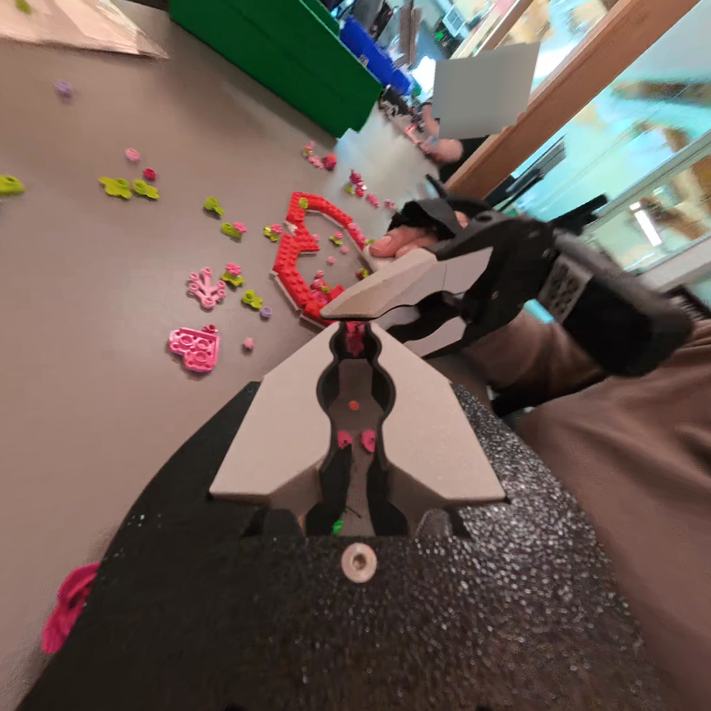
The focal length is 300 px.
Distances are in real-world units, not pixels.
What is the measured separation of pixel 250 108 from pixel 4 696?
484mm

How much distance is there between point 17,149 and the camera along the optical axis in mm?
155

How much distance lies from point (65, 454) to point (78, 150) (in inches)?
7.20

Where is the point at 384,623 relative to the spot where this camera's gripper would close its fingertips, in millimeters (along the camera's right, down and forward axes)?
(4, 54, -109)

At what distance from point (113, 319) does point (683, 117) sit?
17.651 feet

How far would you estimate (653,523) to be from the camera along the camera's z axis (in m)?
0.200

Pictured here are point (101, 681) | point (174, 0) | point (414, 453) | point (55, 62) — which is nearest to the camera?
point (101, 681)

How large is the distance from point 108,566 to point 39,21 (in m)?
0.359

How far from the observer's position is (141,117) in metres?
0.229

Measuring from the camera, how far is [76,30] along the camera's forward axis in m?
0.226

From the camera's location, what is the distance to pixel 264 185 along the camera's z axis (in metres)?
0.293

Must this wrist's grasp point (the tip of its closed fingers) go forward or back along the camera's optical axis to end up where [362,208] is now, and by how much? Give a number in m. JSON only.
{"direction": "forward", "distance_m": 0.282}

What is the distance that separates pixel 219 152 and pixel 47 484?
0.936 feet

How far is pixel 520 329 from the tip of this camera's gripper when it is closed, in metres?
0.276

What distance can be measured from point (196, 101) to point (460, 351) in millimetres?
393

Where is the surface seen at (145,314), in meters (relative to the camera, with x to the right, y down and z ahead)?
(-0.108, -0.021, 0.154)

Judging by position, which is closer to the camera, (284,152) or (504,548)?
(504,548)

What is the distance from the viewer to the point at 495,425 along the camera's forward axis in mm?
81

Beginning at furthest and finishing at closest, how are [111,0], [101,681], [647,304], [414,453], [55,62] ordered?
[111,0], [55,62], [647,304], [414,453], [101,681]

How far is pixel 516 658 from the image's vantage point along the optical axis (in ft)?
0.132

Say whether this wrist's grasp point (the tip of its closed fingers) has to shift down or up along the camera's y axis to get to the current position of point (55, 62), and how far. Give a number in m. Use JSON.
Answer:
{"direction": "up", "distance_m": 0.183}

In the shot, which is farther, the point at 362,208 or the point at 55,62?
the point at 362,208

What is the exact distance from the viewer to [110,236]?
0.164 metres

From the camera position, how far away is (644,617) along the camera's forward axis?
0.553 ft

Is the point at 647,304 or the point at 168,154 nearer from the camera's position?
the point at 647,304

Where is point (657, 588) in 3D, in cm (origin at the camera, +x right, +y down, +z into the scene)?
(17.7, 13.6, 17.5)

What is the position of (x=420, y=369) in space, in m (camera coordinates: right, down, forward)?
(0.022, 0.005, 0.101)
